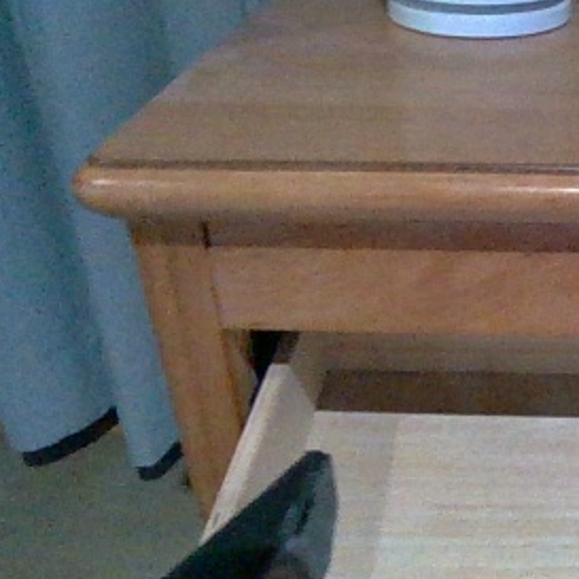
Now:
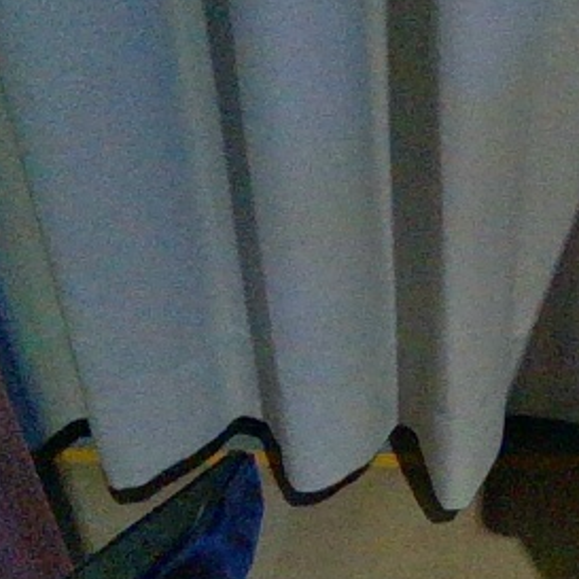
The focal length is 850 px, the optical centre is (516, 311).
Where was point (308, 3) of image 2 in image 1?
hidden
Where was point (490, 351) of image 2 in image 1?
hidden
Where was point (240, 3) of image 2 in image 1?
hidden
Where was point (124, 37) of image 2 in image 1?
hidden
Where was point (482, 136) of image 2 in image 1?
hidden
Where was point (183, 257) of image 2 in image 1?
hidden
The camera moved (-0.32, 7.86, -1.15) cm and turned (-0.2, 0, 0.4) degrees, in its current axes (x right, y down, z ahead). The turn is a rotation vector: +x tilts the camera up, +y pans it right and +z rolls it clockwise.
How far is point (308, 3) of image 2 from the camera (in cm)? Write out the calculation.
In image 1: hidden, so can't triangulate
Depth by eye ≈ 54.3 cm
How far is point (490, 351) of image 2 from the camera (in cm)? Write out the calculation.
In image 1: hidden, so can't triangulate
Depth by eye ≈ 69.9 cm
